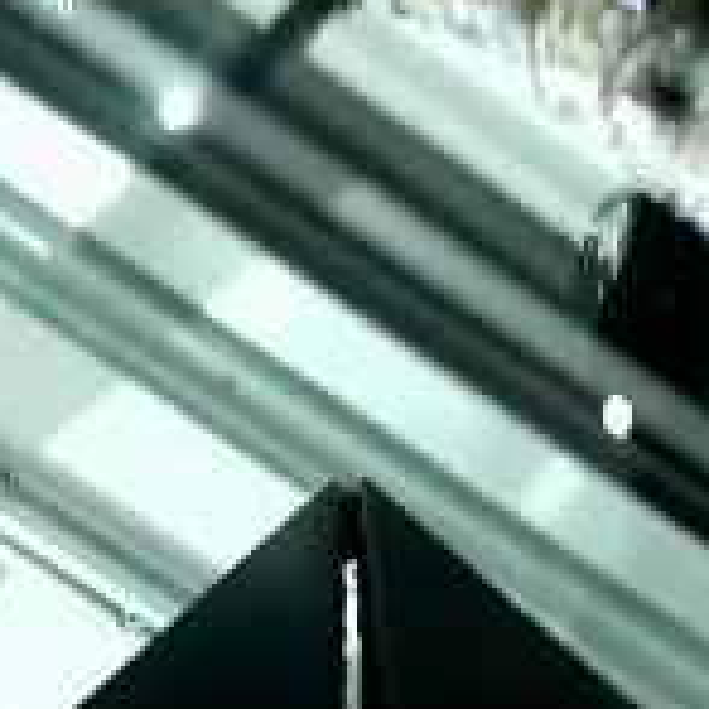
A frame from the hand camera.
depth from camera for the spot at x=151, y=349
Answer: 30.2 cm
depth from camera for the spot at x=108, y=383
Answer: 30.8 cm
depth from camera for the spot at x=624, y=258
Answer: 27.7 cm
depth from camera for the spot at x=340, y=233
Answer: 28.3 cm
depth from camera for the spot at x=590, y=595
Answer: 33.3 cm
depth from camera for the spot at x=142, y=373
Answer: 30.5 cm
